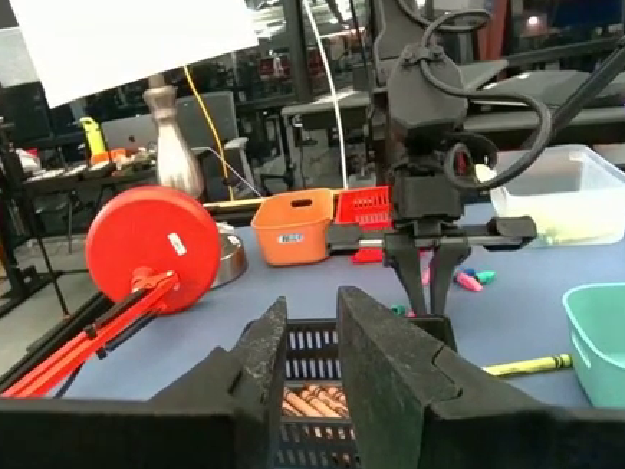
Question: Can you see whether the surface at (321, 351) or the surface at (191, 10) is farther from the camera? Answer in JSON.
Answer: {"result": "surface at (191, 10)"}

Question: The surface at (51, 124) and the surface at (487, 320): which of them is farther from the lens? Answer in JSON.
Answer: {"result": "surface at (51, 124)"}

Question: Which one is more in the foreground, the surface at (260, 272) or the surface at (119, 157)? Answer in JSON.
Answer: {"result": "surface at (260, 272)"}

Question: Range to the surface at (591, 157)? (Unit: cm) Round it. Answer in JSON.
Answer: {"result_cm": 65}

